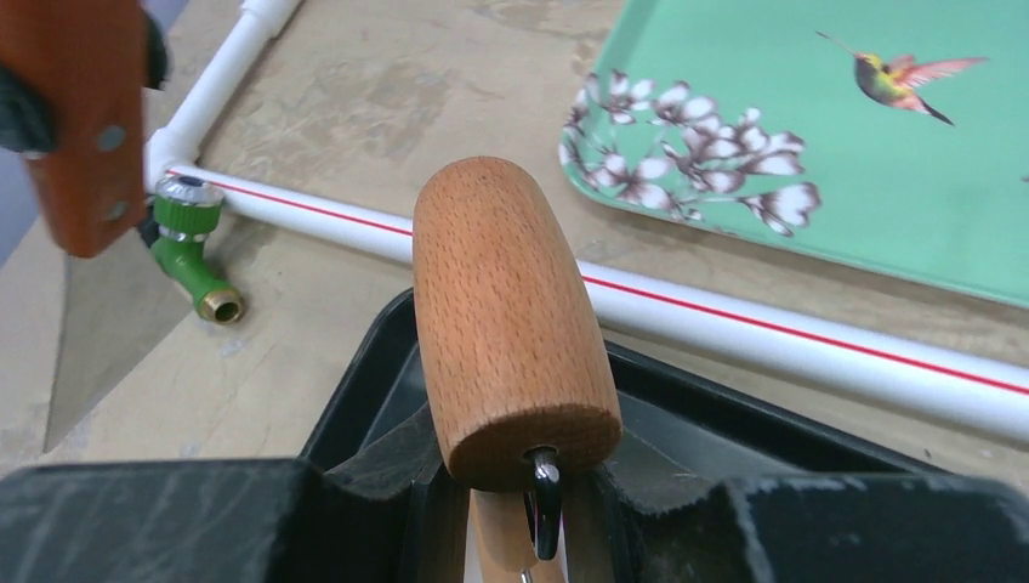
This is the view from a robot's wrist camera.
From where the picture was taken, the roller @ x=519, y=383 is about 7 cm away.
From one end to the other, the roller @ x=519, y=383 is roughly 7 cm.
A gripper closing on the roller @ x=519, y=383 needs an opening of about 3 cm.
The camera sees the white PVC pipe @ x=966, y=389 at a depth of 18 cm.
